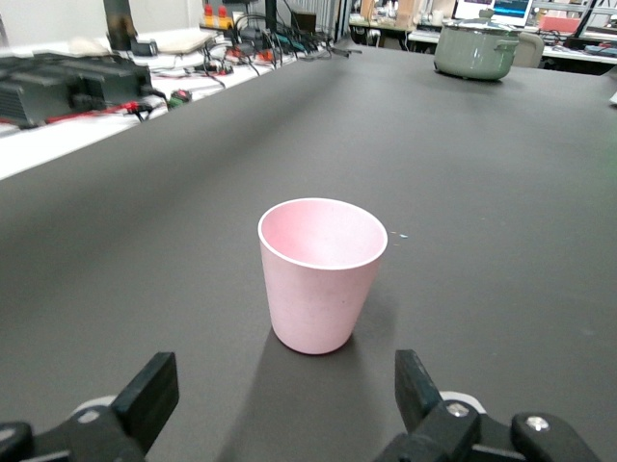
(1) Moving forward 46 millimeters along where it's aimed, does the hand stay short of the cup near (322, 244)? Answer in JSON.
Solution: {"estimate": true}
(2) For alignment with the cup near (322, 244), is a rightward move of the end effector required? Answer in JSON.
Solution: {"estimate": true}
